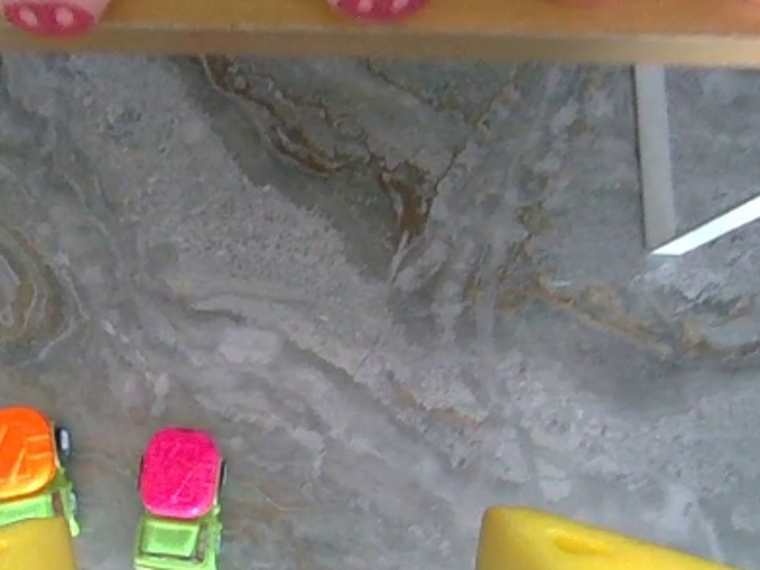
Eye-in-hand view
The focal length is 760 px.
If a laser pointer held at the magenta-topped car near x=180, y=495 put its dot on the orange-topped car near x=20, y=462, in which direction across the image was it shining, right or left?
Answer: left
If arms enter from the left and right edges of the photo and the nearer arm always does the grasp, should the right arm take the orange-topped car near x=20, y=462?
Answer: no
